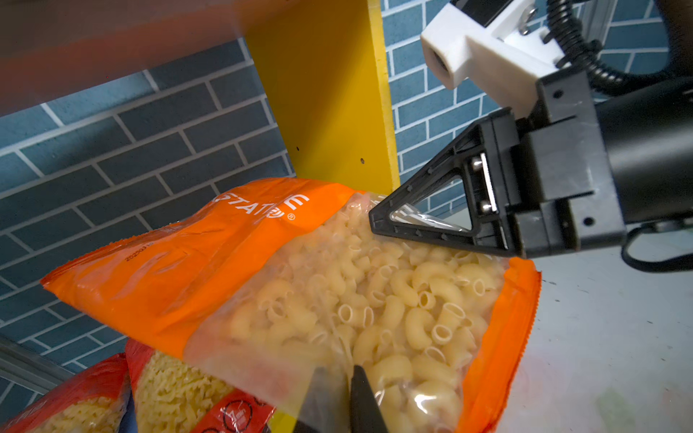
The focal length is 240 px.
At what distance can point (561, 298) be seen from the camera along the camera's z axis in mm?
369

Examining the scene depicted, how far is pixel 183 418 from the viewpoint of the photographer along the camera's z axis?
0.19 meters

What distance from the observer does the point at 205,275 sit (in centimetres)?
13.0

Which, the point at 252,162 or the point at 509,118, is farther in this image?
the point at 252,162

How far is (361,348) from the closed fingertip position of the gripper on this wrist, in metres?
0.02

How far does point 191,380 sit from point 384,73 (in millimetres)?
289

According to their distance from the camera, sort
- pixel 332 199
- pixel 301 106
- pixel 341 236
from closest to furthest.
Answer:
pixel 341 236, pixel 332 199, pixel 301 106

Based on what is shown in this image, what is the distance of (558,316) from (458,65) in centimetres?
38.7

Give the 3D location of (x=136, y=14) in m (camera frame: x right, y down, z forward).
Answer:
(-0.087, -0.091, 0.106)

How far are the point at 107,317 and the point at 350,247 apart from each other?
0.13 m

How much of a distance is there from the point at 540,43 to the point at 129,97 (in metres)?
0.43

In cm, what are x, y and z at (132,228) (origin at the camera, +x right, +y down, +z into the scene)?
(-33.1, -1.3, 39.3)

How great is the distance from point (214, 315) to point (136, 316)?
3.9cm

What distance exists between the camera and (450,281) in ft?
0.42

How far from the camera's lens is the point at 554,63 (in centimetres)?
12.6

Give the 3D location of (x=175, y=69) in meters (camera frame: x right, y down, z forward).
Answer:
(-0.211, -0.205, 0.319)

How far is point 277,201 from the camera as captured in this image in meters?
0.18

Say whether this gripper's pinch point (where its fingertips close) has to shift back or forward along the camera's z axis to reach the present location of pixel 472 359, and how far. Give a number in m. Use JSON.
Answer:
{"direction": "forward", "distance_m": 0.019}

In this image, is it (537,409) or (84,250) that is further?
(84,250)

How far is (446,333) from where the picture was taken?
0.12 m

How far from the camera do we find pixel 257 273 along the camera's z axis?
5.37 inches

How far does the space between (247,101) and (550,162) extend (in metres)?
0.38

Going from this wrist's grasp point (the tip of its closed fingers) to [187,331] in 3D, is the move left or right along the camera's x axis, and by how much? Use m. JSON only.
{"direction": "left", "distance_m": 0.066}

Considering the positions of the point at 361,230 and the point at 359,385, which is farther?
the point at 361,230

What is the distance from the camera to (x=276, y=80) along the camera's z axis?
0.28 meters

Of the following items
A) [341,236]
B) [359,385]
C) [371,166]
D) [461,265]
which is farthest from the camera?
[371,166]

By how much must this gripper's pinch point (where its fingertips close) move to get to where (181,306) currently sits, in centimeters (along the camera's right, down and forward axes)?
(-7.3, -2.0, 2.1)
